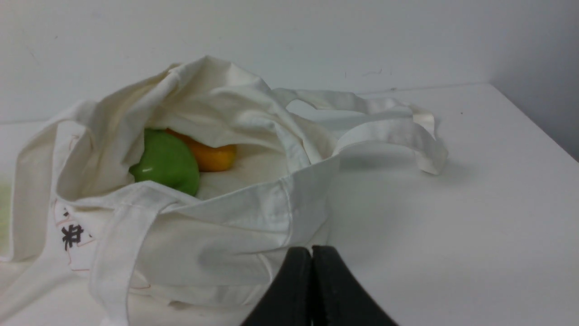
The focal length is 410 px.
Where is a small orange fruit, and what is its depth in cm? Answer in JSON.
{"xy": [215, 159], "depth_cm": 41.2}
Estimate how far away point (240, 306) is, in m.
0.30
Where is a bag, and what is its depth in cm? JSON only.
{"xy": [172, 246], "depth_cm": 26.0}
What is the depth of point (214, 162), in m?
0.41
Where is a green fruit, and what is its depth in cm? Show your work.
Location: (165, 166)
Endpoints: (142, 154), (198, 168)
Size in the image = √((198 − 142)² + (168 − 154)²) = 58 px
Physical size ≈ 5.4 cm
Depth = focal length × physical size / size in the image = 410 × 5.4 / 58 = 38.2 cm
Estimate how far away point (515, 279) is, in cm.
29.8
